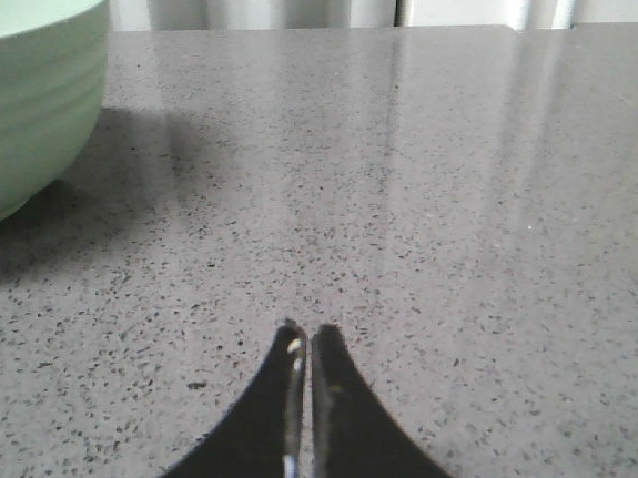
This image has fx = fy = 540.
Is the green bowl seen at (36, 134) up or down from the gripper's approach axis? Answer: up
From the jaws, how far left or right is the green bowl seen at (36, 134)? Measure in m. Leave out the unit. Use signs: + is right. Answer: -0.110
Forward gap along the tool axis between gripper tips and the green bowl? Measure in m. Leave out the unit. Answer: 0.123
